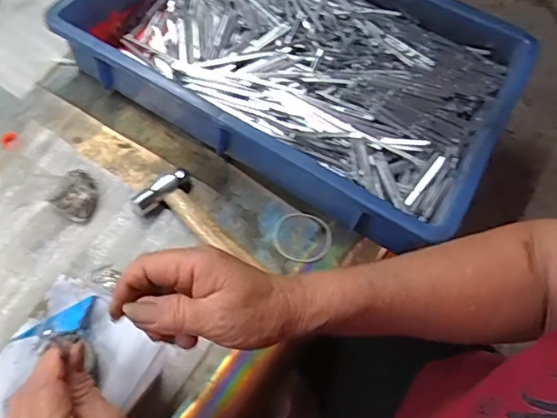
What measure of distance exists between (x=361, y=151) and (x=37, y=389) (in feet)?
1.092

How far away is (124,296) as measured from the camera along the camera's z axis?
30.7 cm

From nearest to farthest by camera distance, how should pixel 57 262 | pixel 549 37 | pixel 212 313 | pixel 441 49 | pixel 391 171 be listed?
pixel 212 313 → pixel 57 262 → pixel 391 171 → pixel 441 49 → pixel 549 37

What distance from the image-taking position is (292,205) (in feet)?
1.660

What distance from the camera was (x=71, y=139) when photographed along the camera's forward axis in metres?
0.504

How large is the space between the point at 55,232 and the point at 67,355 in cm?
16.9

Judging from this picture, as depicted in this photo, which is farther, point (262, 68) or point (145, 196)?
point (262, 68)

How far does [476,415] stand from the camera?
314 mm

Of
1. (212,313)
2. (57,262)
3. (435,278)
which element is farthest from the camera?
(57,262)

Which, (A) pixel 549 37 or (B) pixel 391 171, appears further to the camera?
(A) pixel 549 37

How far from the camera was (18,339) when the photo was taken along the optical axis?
36.8 centimetres

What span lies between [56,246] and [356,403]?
0.336 meters

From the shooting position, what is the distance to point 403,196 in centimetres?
48.8

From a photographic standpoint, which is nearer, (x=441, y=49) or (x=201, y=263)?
(x=201, y=263)

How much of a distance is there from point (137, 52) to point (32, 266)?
25.7cm

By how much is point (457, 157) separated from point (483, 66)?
122mm

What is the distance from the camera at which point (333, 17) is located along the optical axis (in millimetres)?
572

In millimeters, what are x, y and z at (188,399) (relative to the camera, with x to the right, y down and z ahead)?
(-71, 147, 414)

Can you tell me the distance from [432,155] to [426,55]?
124 millimetres

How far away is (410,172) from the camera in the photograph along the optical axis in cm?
49.9

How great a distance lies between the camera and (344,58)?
542 mm

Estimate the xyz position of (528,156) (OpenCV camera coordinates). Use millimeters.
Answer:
(539, -119, 1185)

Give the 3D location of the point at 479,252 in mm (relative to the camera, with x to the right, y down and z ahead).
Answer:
(132, 28, 365)
